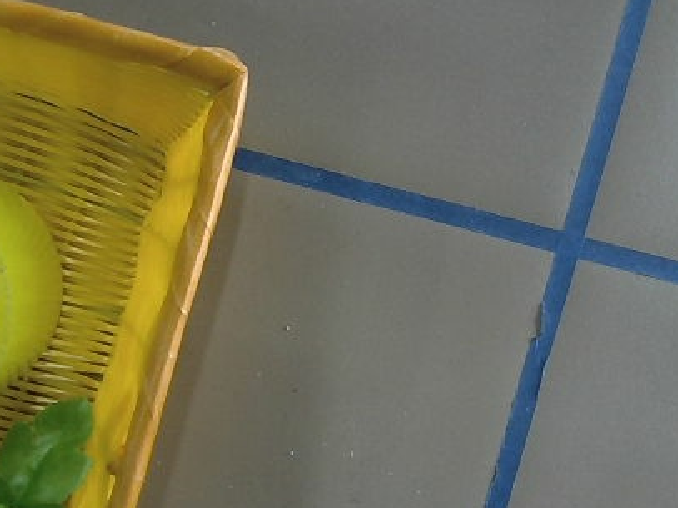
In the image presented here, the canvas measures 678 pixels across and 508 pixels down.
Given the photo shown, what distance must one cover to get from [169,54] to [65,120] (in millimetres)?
87

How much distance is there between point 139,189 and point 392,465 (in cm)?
17.1

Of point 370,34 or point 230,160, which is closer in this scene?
point 230,160

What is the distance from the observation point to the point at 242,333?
35.5 cm

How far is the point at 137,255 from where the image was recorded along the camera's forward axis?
0.35 m

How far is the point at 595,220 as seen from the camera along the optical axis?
34.3cm

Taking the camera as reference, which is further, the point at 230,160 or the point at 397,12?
the point at 397,12

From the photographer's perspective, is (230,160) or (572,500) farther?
(572,500)

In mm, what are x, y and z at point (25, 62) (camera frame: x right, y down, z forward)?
(-130, -80, 320)

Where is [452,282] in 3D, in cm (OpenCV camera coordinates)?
(5.1, 1.3, 34.9)

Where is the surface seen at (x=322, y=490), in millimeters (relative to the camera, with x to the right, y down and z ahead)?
(-8, 109, 358)

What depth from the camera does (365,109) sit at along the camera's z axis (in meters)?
0.35

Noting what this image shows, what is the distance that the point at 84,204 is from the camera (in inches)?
13.78

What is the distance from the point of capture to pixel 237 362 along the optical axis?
1.169ft

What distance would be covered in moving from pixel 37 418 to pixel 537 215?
0.783 feet

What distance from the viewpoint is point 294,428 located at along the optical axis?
1.172 feet

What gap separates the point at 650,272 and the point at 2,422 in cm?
30.2

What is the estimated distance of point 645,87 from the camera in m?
0.34

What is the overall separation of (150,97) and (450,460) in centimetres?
20.7

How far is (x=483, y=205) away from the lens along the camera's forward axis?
1.135 feet

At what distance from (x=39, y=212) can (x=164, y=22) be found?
0.337 feet
